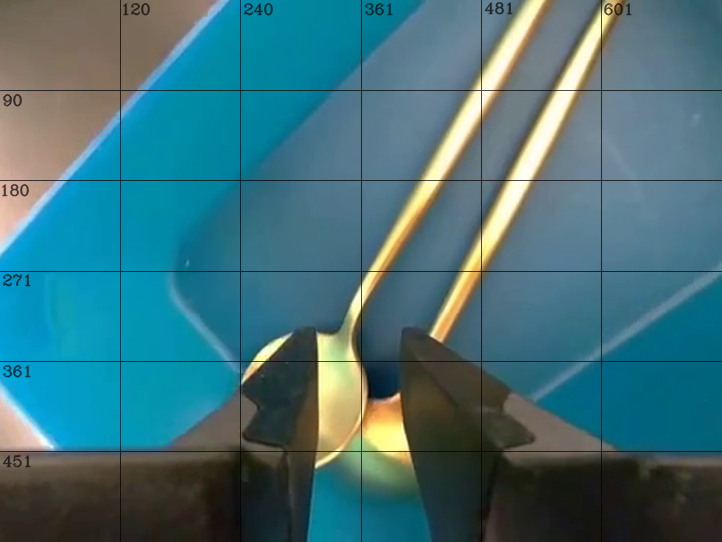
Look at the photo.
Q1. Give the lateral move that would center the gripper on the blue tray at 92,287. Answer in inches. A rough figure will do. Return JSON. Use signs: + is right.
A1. {"right_in": -3}

